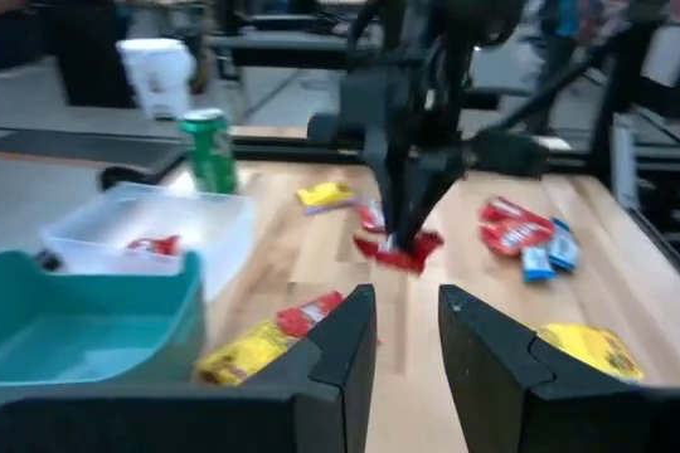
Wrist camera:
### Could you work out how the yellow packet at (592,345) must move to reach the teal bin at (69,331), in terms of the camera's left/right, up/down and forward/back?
left 0.484 metres / up 0.007 metres / forward 0.019 metres

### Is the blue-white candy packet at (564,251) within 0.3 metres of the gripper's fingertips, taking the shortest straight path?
no

